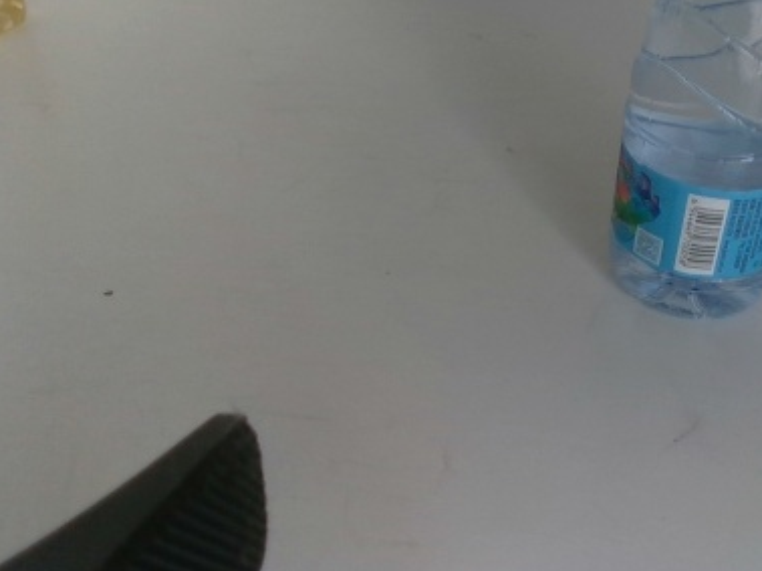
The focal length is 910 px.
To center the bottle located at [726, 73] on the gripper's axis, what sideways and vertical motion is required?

Right by 2.5 in, then up by 0.9 in

